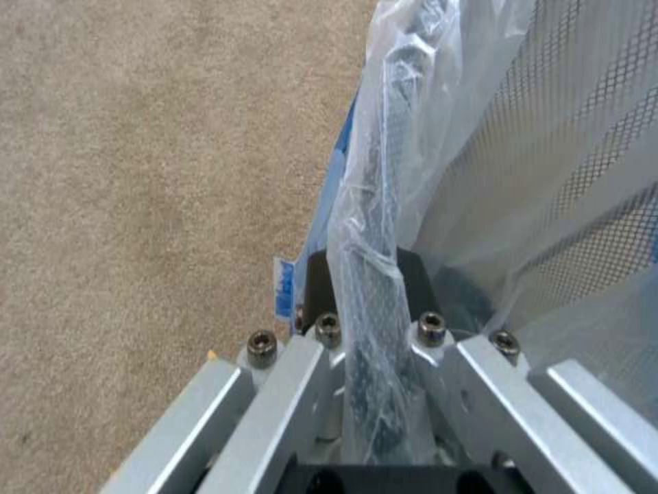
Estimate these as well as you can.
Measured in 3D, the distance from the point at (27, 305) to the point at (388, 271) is 0.37 m.
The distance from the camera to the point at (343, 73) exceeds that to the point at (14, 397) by 0.12 m.
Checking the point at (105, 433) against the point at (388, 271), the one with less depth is the point at (388, 271).
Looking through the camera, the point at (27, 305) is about 0.31 m away.
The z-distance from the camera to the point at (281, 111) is 0.38 m.
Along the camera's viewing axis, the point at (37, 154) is 0.34 m out.
